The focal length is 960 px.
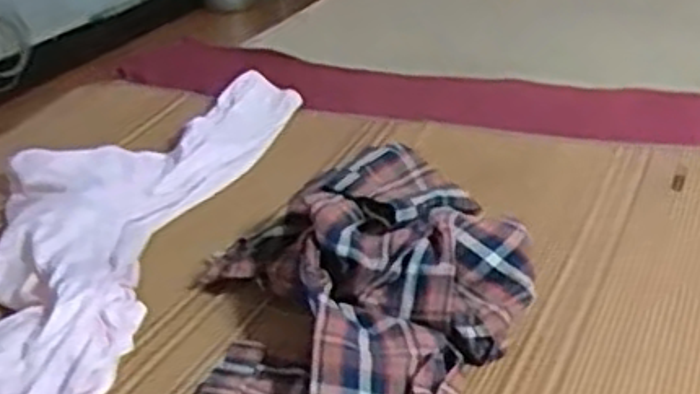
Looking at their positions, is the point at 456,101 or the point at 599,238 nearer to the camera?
the point at 599,238

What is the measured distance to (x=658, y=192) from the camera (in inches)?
43.91

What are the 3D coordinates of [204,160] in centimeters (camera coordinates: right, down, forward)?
(-19.1, -4.8, 126.2)

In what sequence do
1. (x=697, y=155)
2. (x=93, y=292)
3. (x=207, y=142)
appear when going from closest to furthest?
(x=93, y=292) < (x=697, y=155) < (x=207, y=142)

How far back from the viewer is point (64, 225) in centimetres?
106.6

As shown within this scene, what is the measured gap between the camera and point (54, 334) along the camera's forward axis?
2.804 ft

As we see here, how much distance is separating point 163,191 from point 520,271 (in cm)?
50.2

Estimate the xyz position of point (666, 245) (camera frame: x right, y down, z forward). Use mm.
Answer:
(342, 52, 1031)

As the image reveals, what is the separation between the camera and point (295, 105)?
1.375 metres

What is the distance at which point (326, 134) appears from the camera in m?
1.306

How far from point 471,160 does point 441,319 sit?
14.43 inches

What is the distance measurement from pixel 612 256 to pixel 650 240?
0.060 meters

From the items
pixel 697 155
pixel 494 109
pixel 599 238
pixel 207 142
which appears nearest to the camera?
pixel 599 238

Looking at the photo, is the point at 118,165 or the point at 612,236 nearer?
the point at 612,236

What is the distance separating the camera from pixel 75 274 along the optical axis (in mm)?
941

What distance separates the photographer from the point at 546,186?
1102 millimetres

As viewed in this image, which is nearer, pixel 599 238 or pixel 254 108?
pixel 599 238

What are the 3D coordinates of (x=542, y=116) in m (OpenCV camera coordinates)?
(0.295, -0.123, 1.464)

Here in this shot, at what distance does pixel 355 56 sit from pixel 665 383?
1.365 m

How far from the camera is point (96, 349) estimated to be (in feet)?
2.801

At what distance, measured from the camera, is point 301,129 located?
131.0 cm

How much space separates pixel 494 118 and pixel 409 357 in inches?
29.57

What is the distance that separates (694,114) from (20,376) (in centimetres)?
99.7
